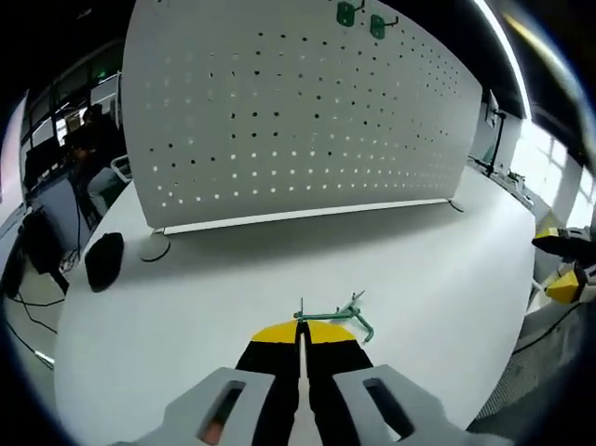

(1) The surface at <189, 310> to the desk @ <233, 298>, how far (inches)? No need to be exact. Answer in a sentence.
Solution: It's about 2 in.
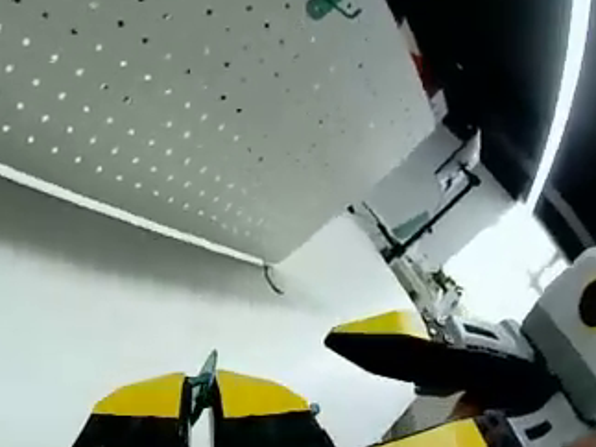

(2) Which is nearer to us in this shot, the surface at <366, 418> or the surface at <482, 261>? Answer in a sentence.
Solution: Pretty sure it's the surface at <366, 418>.
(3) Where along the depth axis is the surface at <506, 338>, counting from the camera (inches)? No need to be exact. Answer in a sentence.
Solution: The surface at <506, 338> sits about 7 in away.
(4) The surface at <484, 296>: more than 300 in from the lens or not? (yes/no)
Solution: no
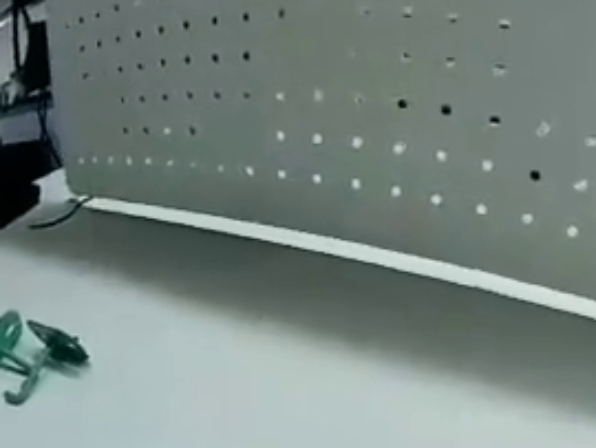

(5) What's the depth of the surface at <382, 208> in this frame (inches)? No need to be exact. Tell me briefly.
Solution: Around 11 in.
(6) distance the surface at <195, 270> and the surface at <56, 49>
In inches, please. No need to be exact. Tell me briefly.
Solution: Looks like 11 in.
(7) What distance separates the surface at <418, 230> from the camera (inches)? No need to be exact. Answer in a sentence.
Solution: I'd say 11 in.
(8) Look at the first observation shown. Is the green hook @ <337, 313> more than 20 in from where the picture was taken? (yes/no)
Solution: no
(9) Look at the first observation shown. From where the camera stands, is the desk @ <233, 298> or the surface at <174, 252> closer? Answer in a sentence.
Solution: The desk @ <233, 298> is nearer the lens.
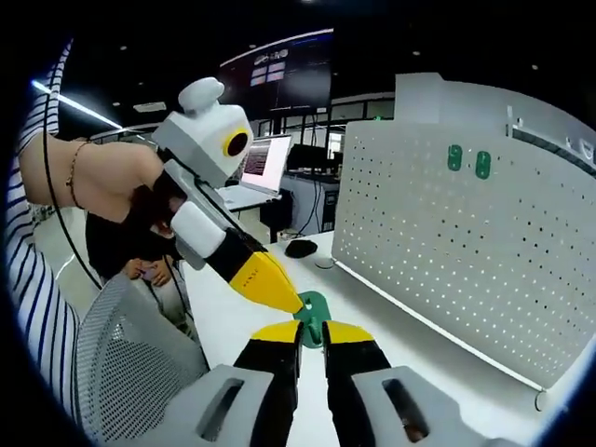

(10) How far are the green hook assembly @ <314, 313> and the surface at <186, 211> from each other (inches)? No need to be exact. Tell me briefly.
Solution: Around 4 in.
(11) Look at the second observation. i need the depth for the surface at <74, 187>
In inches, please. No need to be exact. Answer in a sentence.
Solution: The camera is 13 in from the surface at <74, 187>.
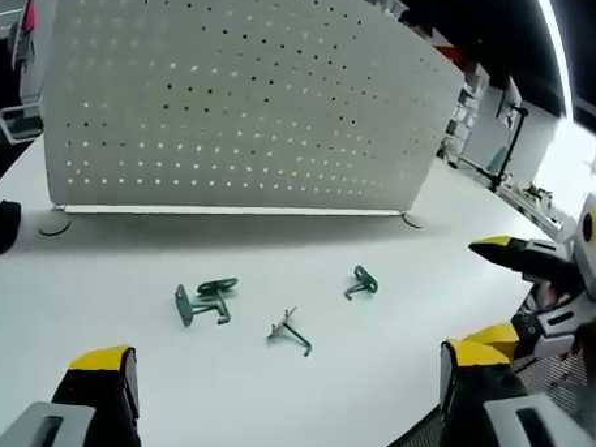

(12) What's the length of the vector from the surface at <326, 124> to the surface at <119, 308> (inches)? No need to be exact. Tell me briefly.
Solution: Somewhere around 15 in.
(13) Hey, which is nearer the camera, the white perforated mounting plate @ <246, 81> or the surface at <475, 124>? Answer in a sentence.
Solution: The nearer one is the white perforated mounting plate @ <246, 81>.
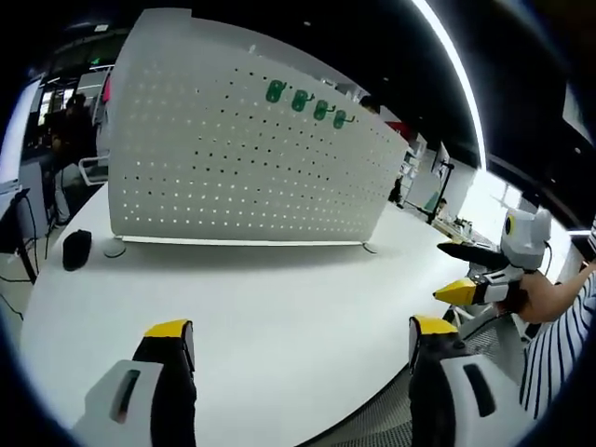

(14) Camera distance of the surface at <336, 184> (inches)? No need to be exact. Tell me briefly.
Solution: Looks like 18 in.
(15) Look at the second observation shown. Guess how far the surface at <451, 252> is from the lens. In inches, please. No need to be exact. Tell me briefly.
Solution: About 200 in.
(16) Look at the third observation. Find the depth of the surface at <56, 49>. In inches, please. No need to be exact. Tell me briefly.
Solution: Approximately 15 in.
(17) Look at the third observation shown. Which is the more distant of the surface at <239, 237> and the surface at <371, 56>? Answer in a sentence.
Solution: The surface at <239, 237> is deeper.
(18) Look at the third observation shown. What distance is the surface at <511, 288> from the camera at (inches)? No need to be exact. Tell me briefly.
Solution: Estimated at 10 in.
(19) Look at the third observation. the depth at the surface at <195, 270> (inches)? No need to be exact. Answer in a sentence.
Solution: The depth is 12 in.
